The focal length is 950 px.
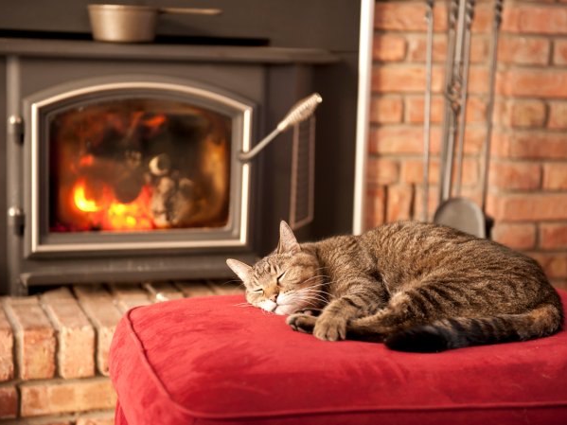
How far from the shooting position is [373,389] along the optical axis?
1.39 m

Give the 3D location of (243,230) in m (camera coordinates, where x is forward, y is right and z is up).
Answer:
(2.56, -0.11, -0.05)

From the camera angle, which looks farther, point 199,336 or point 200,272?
point 200,272

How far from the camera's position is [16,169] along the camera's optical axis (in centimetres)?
237

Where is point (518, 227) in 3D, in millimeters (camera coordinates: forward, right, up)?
(2841, 700, -45)

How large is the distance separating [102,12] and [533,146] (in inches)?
51.3

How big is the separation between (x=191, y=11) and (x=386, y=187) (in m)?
0.80

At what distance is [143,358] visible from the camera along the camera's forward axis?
5.12 feet

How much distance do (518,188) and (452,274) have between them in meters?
1.19

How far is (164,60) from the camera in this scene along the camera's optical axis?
2.42 meters

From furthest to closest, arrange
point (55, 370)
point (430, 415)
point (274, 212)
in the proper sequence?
point (274, 212) > point (55, 370) > point (430, 415)

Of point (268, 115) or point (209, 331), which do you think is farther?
point (268, 115)

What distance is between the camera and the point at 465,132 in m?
2.81

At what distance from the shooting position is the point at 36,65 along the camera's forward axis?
2340mm

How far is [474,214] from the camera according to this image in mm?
2528

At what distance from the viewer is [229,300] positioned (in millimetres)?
1888

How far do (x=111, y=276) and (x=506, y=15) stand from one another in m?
1.35

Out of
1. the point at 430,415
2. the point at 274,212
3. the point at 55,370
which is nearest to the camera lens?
the point at 430,415

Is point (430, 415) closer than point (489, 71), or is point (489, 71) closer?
point (430, 415)

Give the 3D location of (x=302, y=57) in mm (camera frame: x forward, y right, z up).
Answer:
(2514, 50, 409)

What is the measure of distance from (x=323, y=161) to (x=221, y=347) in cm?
130

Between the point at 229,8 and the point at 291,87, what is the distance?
10.6 inches

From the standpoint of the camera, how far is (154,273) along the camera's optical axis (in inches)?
98.7
